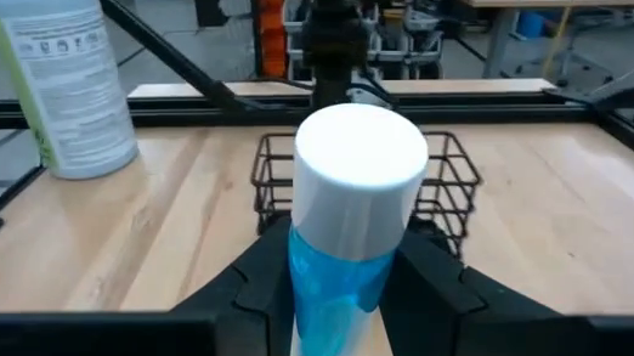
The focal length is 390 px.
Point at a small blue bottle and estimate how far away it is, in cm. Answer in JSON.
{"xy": [361, 146], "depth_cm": 6.5}
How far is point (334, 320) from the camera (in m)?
0.085
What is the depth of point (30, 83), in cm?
39.1
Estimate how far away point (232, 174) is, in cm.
45.5
